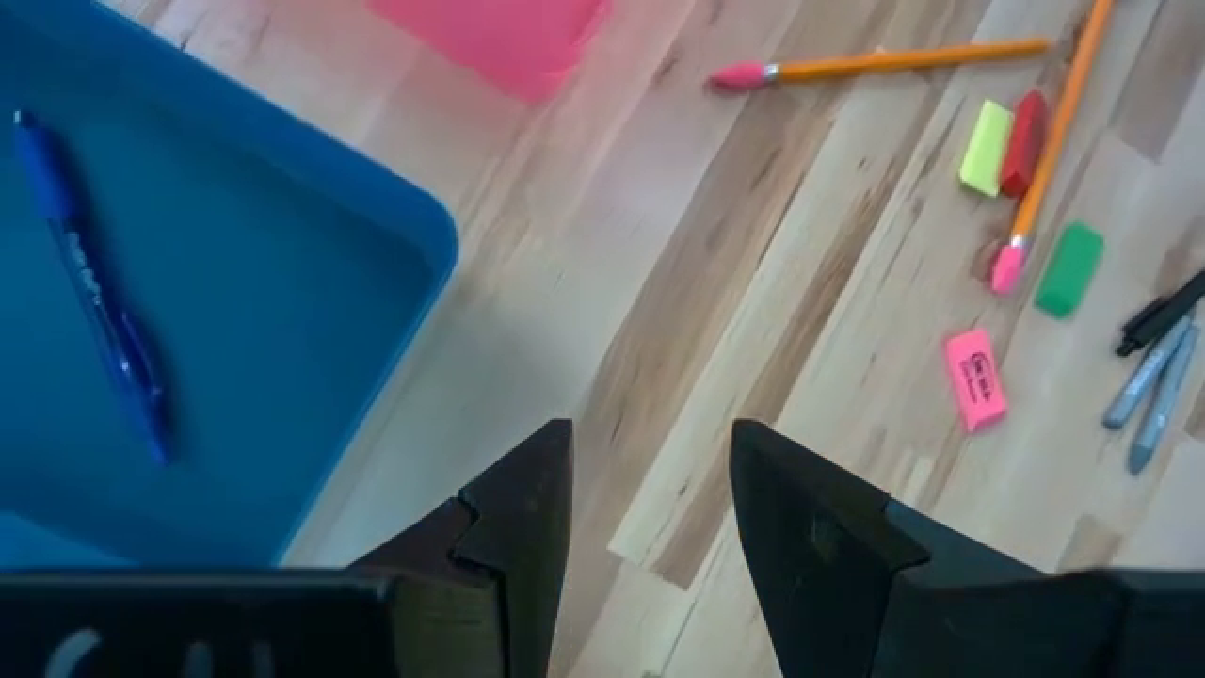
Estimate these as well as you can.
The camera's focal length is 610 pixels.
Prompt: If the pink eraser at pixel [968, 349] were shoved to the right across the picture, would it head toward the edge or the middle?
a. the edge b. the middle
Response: a

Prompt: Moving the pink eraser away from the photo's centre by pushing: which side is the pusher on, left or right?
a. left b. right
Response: a

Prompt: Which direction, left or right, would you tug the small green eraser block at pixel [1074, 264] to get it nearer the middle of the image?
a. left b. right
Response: a

